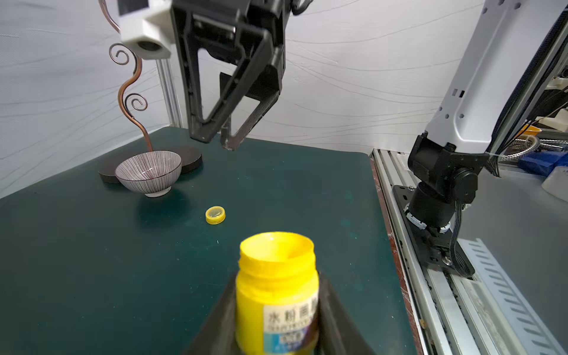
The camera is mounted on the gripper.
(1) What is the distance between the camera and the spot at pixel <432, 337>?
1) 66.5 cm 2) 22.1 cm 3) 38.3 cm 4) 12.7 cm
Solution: 2
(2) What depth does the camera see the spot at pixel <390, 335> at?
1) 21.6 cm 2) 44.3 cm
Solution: 1
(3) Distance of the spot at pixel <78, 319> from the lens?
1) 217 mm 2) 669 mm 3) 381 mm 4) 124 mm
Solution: 1
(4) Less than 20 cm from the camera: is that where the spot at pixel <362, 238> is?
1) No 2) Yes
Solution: 1
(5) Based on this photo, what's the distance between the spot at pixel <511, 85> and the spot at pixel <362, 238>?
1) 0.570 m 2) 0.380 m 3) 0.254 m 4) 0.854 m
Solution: 3
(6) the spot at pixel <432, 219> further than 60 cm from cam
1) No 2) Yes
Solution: 1
